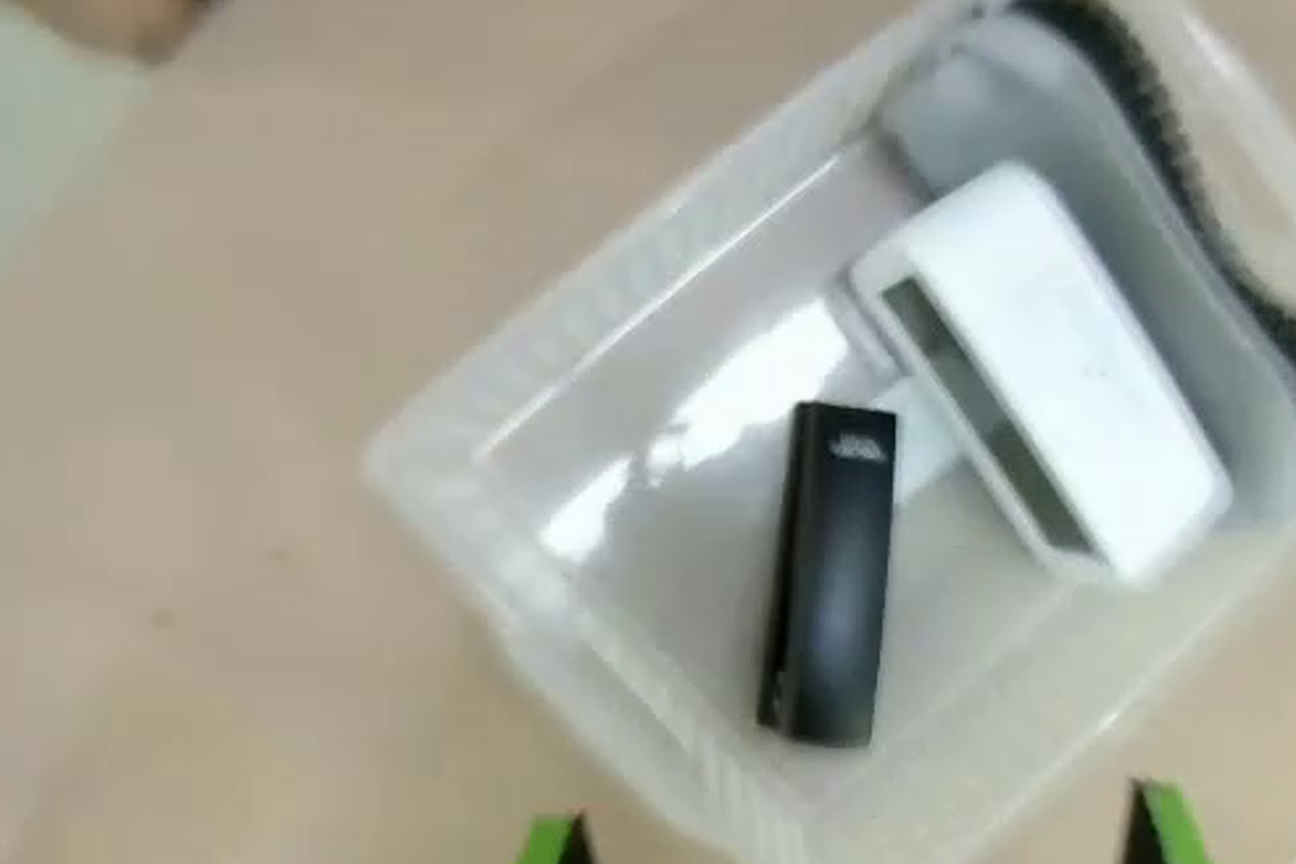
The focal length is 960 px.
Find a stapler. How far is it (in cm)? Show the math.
Position in the image: (828, 572)
Opposite edges: (811, 743), (848, 405)
Size in pixels = √((848 - 811)² + (743 - 405)²) = 340 px
True size ≈ 11.1 cm
Depth = focal length × true size / size in pixels = 960 × 11.1 / 340 = 31.3 cm
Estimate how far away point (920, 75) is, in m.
0.278
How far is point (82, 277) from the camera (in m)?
0.295
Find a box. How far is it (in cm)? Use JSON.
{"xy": [1047, 367], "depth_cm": 27.7}
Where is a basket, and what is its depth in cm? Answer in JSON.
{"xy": [507, 486], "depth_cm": 33.0}
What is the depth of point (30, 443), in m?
0.298
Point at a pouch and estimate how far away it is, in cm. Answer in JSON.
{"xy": [1257, 396], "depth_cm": 26.7}
